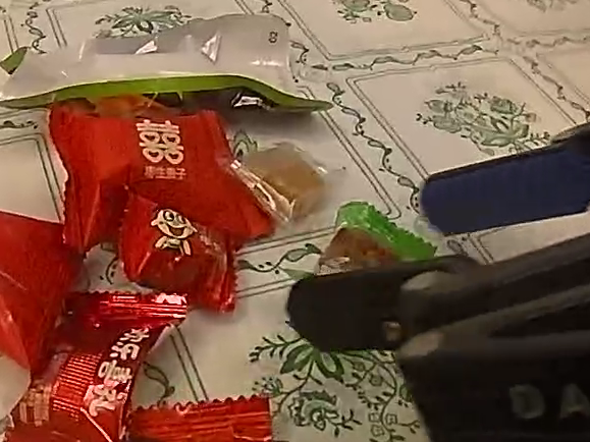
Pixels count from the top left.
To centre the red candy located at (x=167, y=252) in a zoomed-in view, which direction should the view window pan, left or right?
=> left
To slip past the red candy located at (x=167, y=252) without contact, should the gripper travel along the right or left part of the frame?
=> right
